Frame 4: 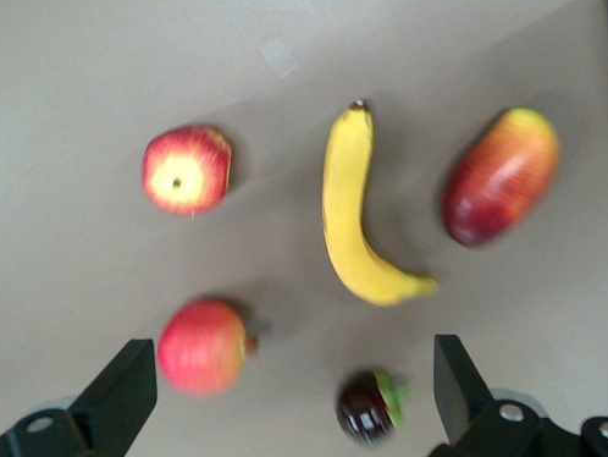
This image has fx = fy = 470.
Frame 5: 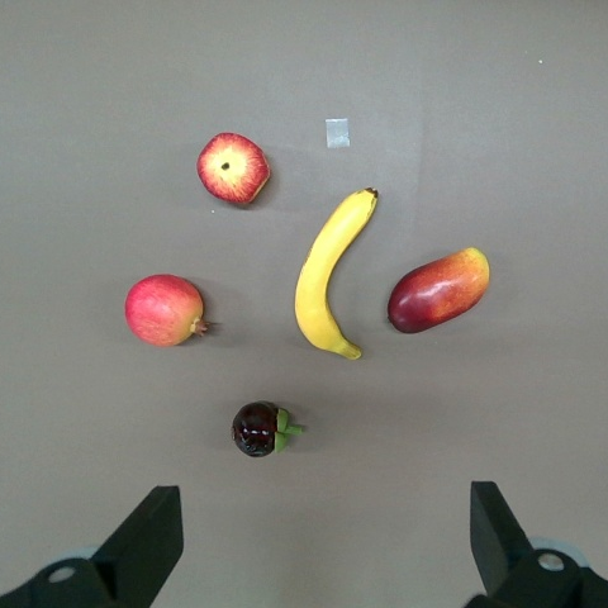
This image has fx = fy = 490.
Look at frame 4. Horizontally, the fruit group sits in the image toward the left.
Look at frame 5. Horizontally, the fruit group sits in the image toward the left.
